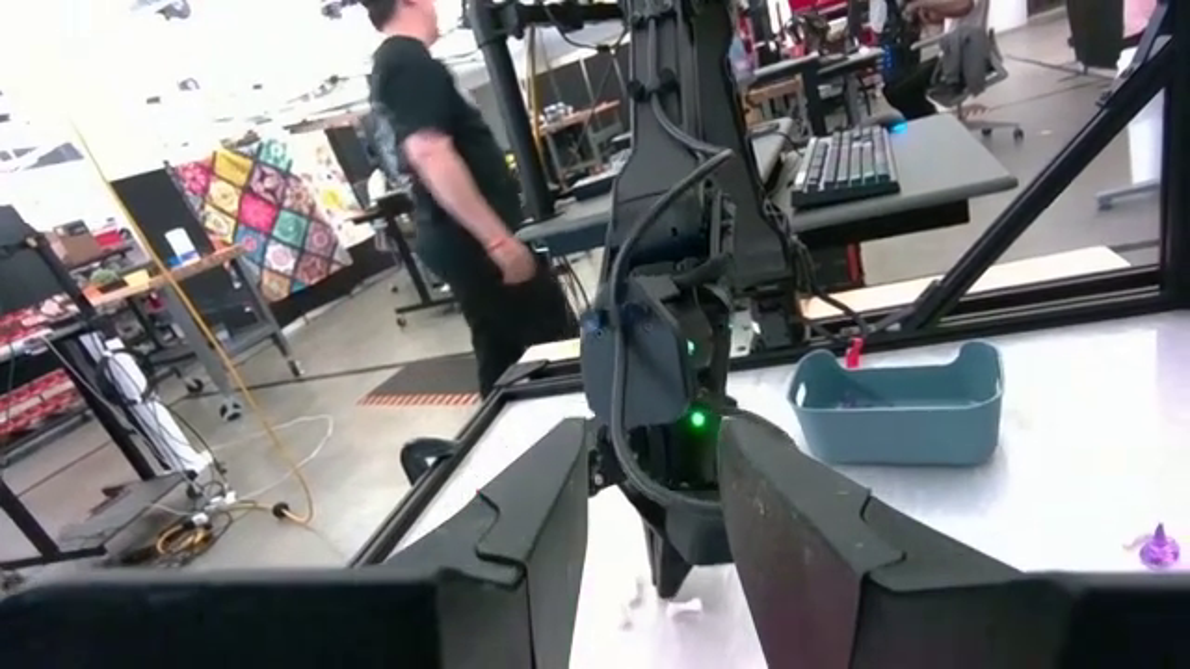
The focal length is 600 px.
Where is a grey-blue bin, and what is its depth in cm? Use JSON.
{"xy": [882, 415], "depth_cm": 44.5}
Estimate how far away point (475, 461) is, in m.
0.68
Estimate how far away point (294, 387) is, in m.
4.05
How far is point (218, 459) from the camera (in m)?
3.24
